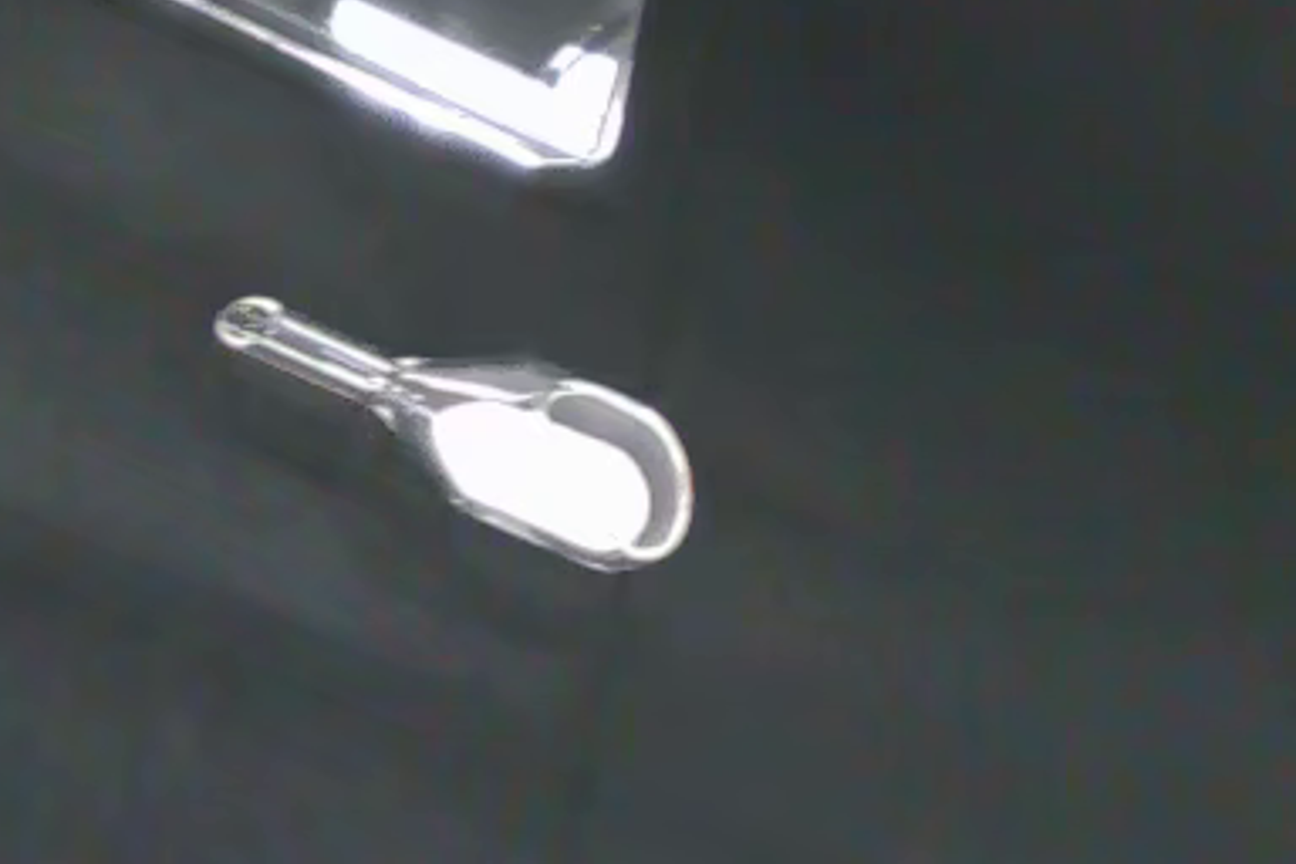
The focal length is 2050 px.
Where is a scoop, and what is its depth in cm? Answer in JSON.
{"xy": [504, 440], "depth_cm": 43.2}
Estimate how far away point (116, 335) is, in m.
0.412
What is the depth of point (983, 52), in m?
0.549
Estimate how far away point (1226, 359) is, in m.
0.549
